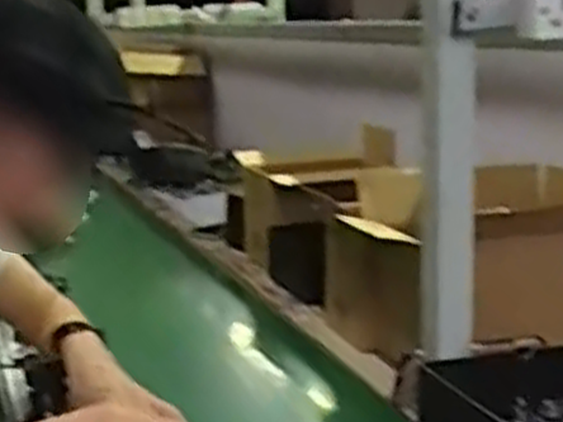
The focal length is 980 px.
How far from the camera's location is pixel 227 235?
172.8 centimetres

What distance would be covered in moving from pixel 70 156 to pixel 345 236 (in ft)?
1.371

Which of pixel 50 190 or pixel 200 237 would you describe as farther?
pixel 200 237

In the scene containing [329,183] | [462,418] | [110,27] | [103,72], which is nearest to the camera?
[462,418]

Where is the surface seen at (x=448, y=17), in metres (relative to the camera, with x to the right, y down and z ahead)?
(0.148, -0.173, 0.885)

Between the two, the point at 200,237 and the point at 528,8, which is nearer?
the point at 528,8

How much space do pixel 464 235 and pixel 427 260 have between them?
43 mm

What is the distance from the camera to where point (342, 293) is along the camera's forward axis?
4.051ft

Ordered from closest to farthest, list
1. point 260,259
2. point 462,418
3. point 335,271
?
point 462,418 → point 335,271 → point 260,259

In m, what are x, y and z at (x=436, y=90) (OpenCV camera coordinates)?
(0.142, -0.110, 0.907)

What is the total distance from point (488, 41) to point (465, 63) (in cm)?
3.4

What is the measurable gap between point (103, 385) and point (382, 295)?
34.6 cm

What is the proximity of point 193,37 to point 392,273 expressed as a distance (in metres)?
1.348

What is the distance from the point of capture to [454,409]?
2.841 feet

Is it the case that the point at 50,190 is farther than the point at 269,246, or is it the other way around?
the point at 269,246

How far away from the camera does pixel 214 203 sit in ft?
6.795

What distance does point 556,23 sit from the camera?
2.900 feet

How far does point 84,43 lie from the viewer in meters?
0.955

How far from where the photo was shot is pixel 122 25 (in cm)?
228.7

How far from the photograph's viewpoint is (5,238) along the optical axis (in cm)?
103.5

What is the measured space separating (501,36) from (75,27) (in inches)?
15.71

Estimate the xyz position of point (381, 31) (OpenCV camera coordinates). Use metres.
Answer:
(0.160, -0.290, 1.596)

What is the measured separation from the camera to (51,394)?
107.9 cm
